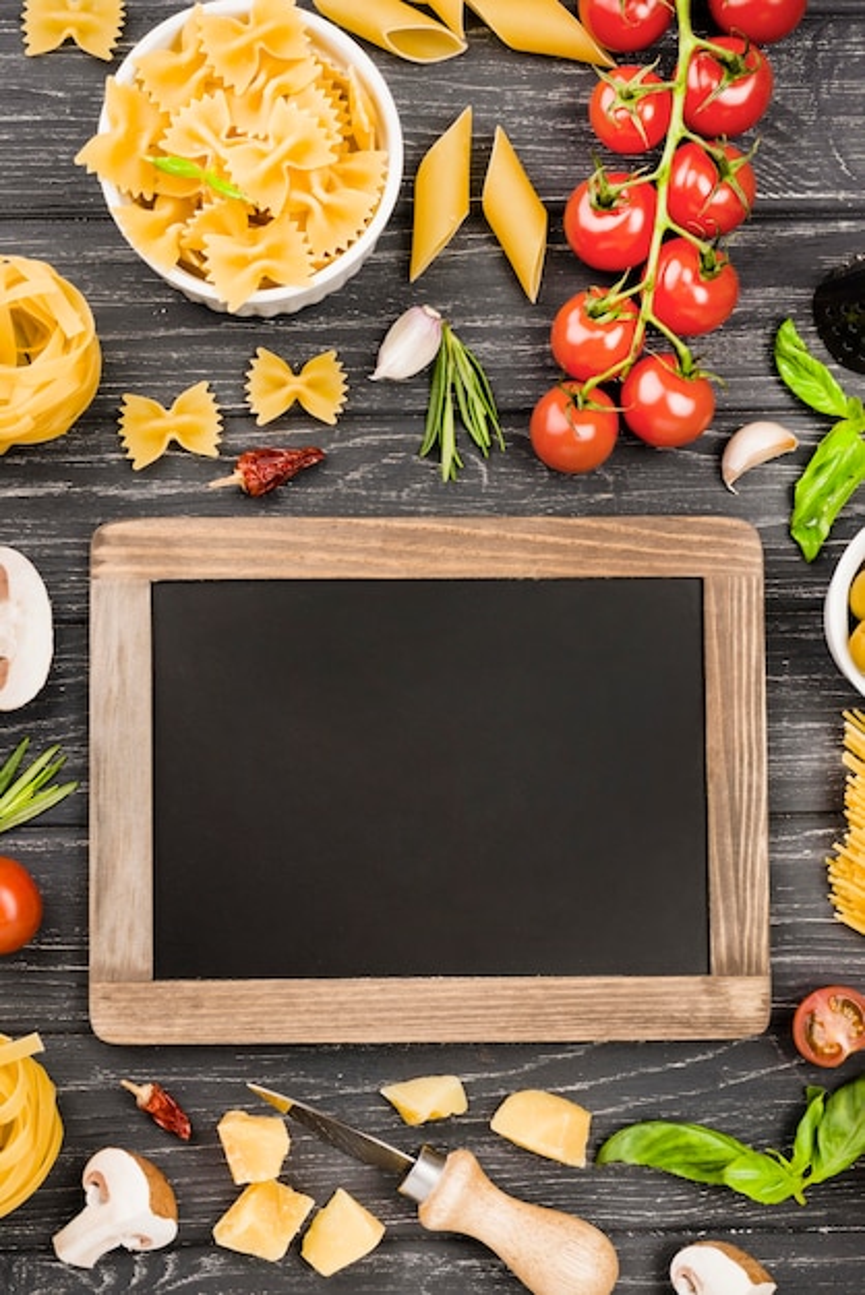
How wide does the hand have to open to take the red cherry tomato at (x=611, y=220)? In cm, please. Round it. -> The red cherry tomato at (x=611, y=220): about 3 cm.
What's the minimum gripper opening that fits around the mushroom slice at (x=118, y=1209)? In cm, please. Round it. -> Close to 4 cm.
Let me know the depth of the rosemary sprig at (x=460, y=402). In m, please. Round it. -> It's 0.74 m away.
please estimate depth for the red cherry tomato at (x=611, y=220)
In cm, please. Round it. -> 71 cm.
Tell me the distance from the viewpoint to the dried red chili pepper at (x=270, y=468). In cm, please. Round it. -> 73 cm.
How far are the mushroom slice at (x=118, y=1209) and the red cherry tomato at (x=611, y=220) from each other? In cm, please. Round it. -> Straight line: 36 cm.
